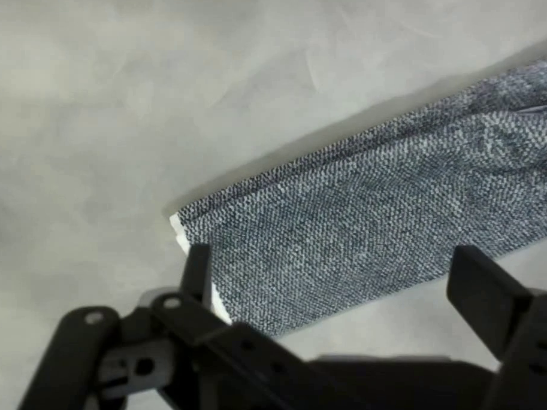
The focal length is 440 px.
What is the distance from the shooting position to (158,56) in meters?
0.292

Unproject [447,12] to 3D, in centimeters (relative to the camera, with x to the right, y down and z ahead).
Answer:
(11.5, -12.8, 30.1)

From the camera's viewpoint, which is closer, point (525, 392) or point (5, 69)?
point (525, 392)

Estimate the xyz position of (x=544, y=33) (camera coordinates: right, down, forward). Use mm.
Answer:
(185, -117, 312)

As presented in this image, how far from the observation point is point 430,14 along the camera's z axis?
0.983 feet

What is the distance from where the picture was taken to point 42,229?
0.329 m

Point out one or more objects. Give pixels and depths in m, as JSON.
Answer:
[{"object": "towel", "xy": [341, 226], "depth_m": 0.326}]

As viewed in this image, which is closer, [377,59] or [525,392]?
[525,392]

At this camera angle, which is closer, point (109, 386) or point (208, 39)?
point (109, 386)

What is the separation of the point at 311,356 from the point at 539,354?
13.22 inches

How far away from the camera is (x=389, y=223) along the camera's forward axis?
32.7cm

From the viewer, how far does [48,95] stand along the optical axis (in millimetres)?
294

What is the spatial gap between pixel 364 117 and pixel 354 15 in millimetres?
69

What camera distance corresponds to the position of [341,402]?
0.241 ft

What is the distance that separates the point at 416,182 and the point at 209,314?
0.241 metres

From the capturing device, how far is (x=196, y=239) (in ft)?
1.021

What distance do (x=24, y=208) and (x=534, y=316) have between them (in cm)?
32.8

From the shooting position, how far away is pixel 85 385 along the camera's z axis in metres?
0.084
